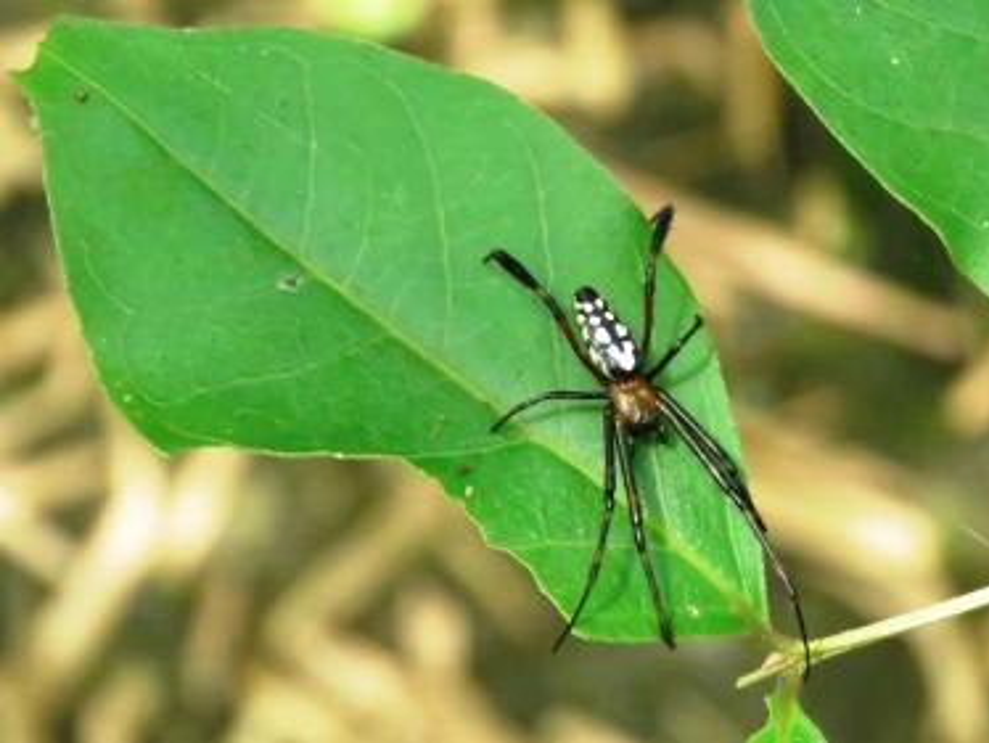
What width must the gripper clear to close on the green leaf seen at column 371, row 286, in cm?
4.7 cm.
Now find how far the spider seen at column 638, row 419 is from the green leaf seen at column 371, row 286. Report lengths in cm.
3.9 cm.
what is distance of the spider seen at column 638, row 419 to the camera
Report lengths in cm.
30.2 cm.
How long would the spider seen at column 638, row 419 be if I held it up to a ruler, in cm?
5.2 cm.
What's the distance to the green leaf seen at column 371, row 286 from the camera position, in cm?
28.1 cm.
